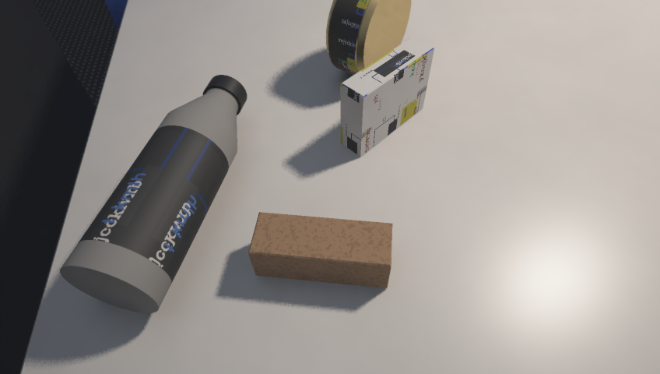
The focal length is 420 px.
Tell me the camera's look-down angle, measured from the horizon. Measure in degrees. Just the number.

52

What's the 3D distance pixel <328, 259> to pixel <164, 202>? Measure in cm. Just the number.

9.5

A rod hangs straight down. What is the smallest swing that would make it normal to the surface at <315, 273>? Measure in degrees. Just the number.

90

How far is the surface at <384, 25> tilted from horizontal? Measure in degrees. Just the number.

90

